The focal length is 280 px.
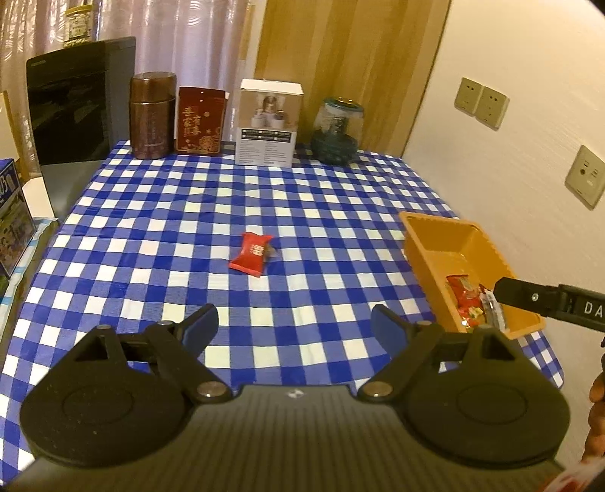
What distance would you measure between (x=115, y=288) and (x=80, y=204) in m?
0.232

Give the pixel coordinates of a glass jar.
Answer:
(337, 131)

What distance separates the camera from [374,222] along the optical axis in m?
0.555

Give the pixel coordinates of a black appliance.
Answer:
(76,102)

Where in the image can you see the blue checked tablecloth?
[189, 212]

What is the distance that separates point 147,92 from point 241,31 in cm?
99.2

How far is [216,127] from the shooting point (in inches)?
23.67

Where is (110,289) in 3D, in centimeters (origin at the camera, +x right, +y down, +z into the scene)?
(-24.6, 6.8, 31.7)

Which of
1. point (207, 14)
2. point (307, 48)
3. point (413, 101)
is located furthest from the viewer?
point (207, 14)

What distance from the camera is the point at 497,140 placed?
50.4 centimetres

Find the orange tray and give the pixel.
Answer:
(431, 246)

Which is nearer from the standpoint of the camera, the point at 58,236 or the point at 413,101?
the point at 58,236

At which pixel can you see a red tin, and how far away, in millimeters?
[200,121], 582 millimeters

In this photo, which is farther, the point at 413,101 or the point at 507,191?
the point at 413,101

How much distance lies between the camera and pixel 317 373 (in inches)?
11.74

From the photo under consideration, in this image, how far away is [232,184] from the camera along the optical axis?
57.2 centimetres

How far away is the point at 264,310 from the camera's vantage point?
357 mm

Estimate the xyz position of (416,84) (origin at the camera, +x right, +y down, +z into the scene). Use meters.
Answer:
(0.373, -0.471, 0.711)

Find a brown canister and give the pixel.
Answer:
(152, 115)

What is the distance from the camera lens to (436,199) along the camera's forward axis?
2.283 ft

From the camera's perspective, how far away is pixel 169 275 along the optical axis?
363 millimetres

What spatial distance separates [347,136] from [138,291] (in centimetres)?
57.5

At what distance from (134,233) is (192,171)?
225 mm
